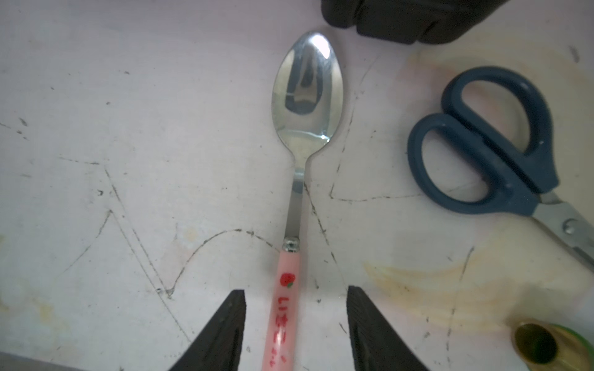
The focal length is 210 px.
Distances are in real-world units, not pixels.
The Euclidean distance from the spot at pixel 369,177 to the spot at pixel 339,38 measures 7.1cm.
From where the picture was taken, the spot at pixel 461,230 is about 11.2cm away.
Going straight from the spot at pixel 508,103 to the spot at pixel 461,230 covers 6.6cm.
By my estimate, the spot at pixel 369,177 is 11.2cm from the camera.
